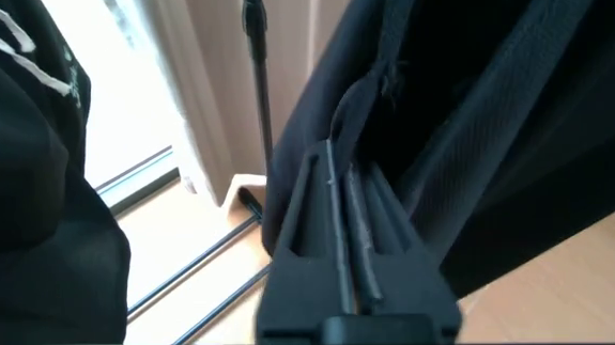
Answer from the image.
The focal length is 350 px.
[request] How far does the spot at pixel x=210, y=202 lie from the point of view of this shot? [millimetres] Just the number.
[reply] 1181
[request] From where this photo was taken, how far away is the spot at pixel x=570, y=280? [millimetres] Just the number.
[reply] 1130
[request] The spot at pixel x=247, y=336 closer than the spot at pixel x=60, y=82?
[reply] no
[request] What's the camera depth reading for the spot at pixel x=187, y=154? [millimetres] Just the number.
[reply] 947
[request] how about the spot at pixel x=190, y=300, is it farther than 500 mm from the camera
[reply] yes
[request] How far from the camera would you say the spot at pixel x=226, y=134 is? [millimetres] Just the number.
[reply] 1058
